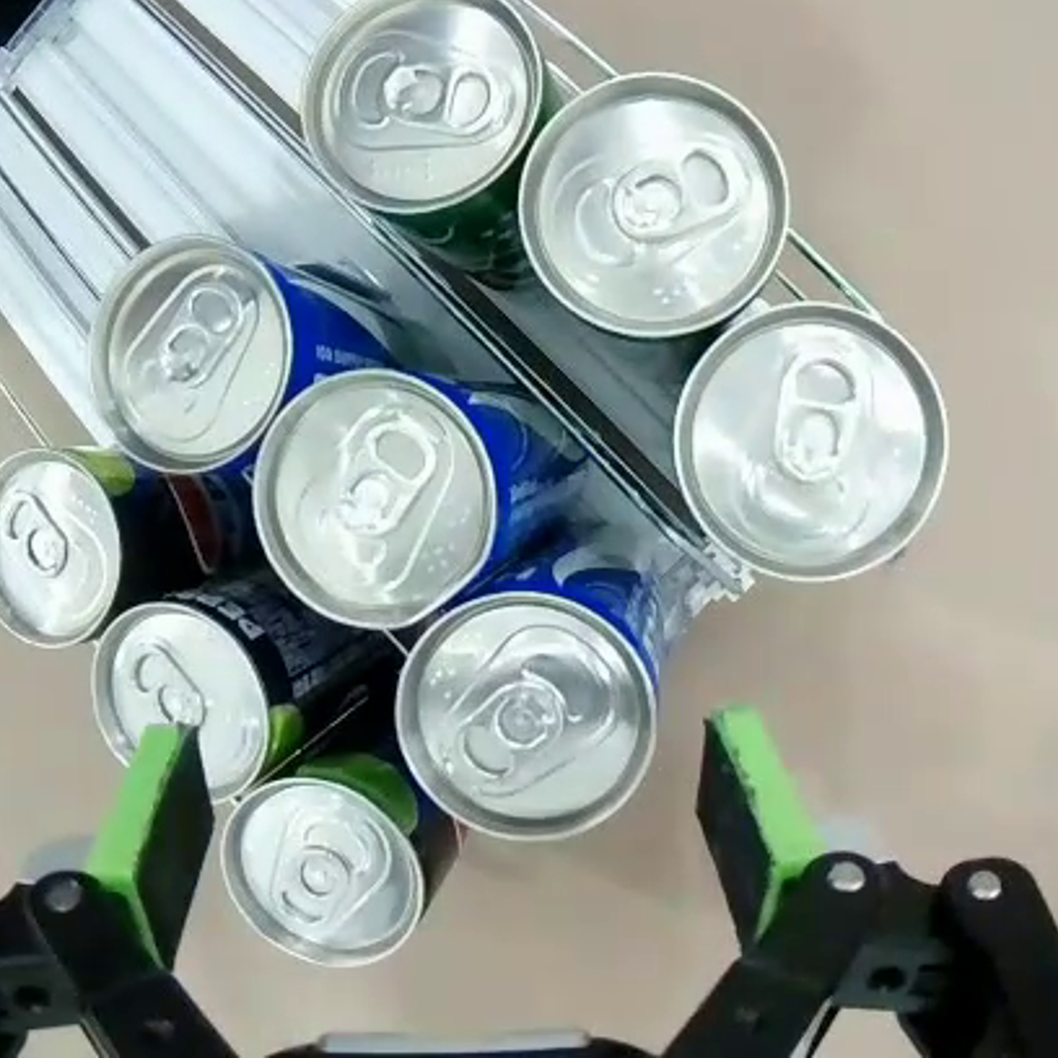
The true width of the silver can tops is 51 mm.
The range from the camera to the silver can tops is 184 mm.
